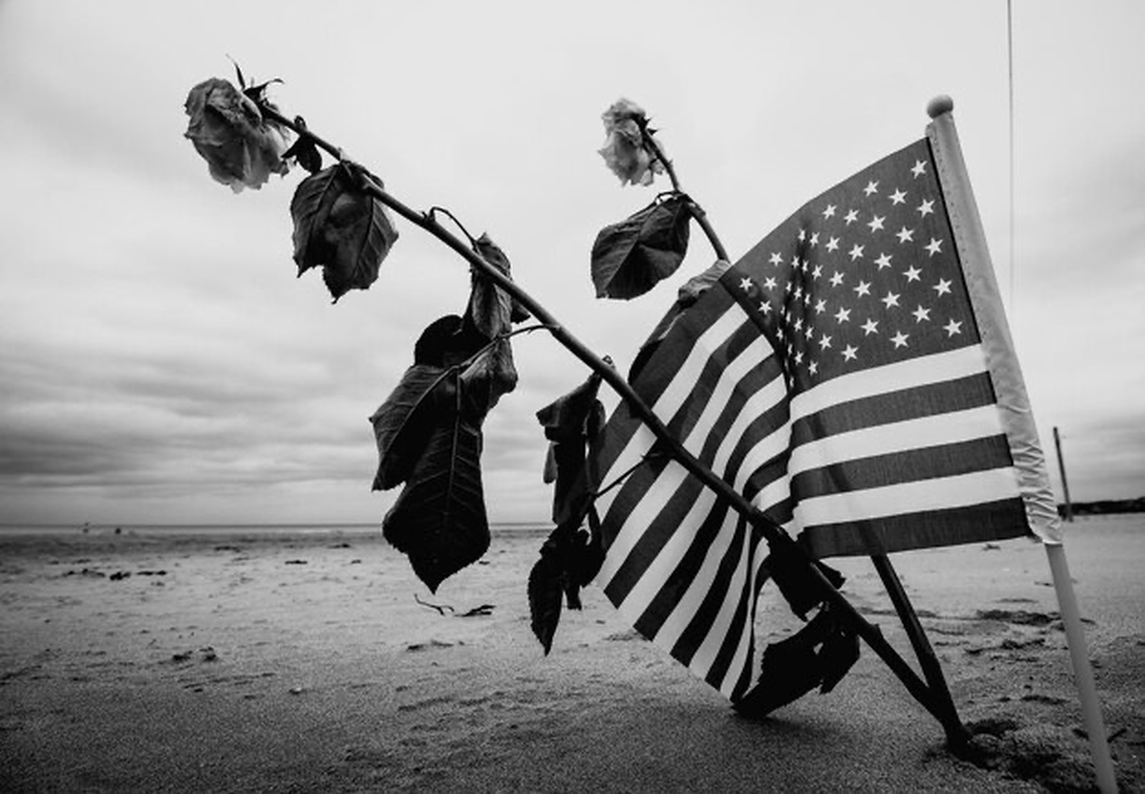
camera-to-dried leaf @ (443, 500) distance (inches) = 12
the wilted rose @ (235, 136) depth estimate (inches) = 12
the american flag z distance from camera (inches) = 15
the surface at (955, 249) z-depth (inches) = 14
